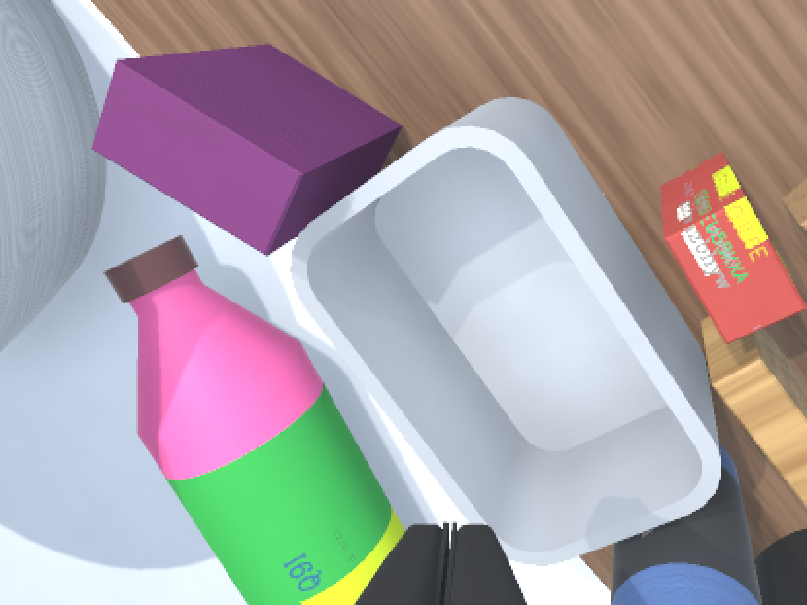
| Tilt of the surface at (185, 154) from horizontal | 0° |
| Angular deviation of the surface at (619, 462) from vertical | 0° |
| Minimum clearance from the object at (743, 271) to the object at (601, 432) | 17 mm |
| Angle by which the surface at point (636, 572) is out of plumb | 0° |
